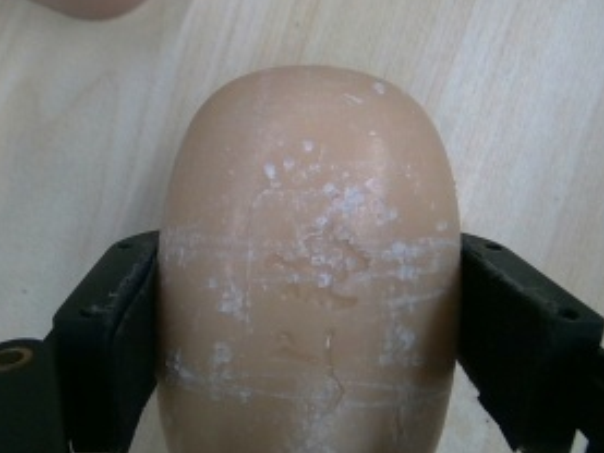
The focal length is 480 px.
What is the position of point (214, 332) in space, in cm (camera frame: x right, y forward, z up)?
(-1.4, 7.4, -1.7)

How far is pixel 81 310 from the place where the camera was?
0.217 feet

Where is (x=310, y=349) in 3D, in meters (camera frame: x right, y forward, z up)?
(0.001, 0.073, -0.019)

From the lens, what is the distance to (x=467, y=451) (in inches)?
5.30

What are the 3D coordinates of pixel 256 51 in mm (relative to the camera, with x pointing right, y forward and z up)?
(-13, 130, 48)

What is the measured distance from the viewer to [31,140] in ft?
0.408

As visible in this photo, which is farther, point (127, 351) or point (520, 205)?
point (520, 205)

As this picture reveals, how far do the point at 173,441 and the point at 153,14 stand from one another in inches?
4.27

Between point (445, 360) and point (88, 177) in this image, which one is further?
point (88, 177)

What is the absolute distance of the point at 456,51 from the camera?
13.5cm

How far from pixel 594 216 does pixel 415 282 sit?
87mm

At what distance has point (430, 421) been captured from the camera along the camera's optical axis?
3.25 inches

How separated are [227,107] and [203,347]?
41 millimetres

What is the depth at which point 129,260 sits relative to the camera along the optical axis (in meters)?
0.081

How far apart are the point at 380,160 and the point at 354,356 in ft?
0.103

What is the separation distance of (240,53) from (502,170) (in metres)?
0.079

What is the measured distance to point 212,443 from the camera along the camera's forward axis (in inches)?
2.96

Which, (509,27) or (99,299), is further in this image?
(509,27)

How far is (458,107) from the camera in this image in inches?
5.31

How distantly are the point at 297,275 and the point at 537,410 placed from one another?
41 millimetres

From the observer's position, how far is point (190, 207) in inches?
3.06
